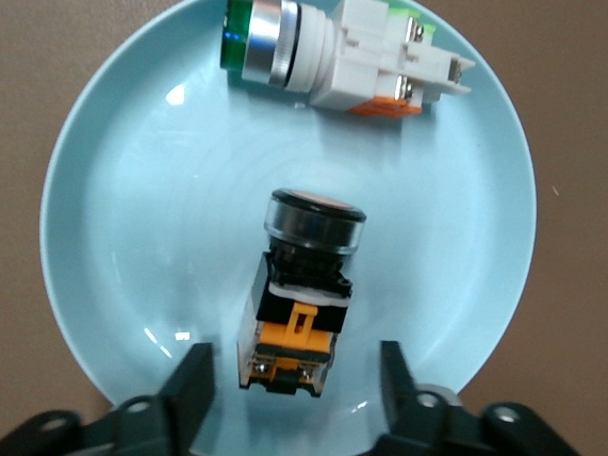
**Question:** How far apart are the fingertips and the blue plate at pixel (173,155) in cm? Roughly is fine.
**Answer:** 9 centimetres

